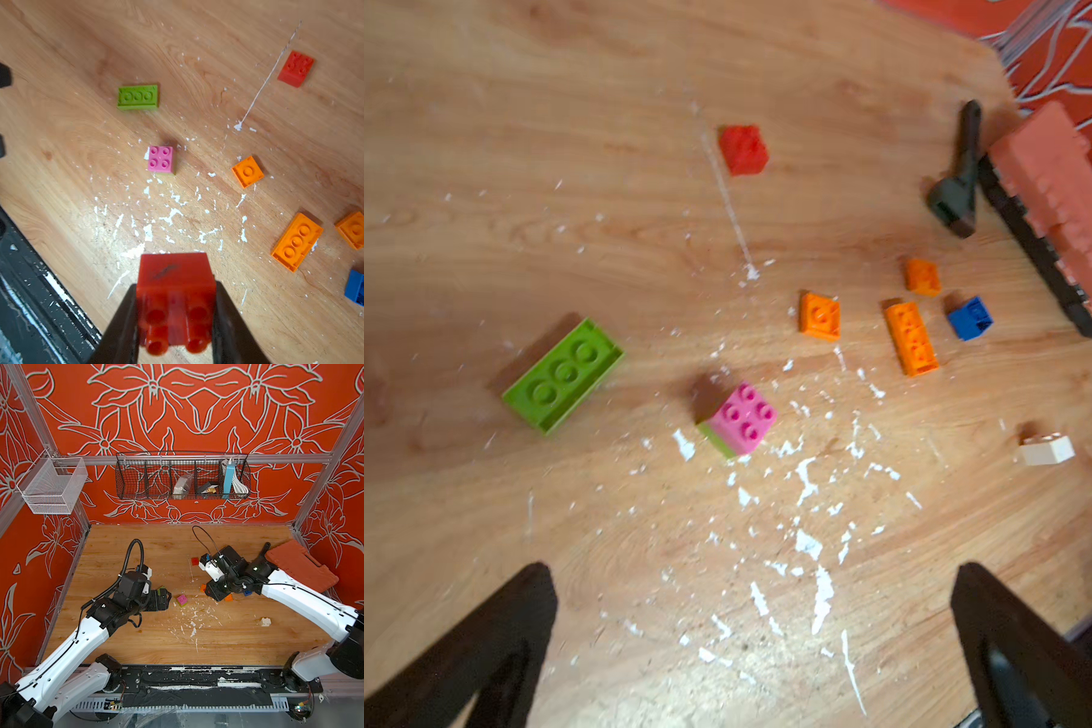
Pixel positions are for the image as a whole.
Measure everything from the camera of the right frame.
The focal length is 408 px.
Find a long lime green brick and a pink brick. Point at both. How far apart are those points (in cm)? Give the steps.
Long lime green brick: pixel (563, 376), depth: about 24.3 cm
Pink brick: pixel (742, 417), depth: about 25.3 cm
Gap in the image plane: about 10.9 cm
Depth gap = 25.3 - 24.3 = 1.0 cm
Distance = sqrt(gap in the image plane^2 + depth gap^2) = sqrt(10.9^2 + 1.0^2) = 10.9 cm
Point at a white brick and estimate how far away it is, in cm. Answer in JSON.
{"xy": [1047, 449], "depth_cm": 39.8}
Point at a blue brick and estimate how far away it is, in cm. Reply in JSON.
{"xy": [970, 318], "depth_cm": 40.7}
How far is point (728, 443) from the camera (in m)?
0.258
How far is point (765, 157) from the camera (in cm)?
35.1
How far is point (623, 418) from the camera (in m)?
0.260
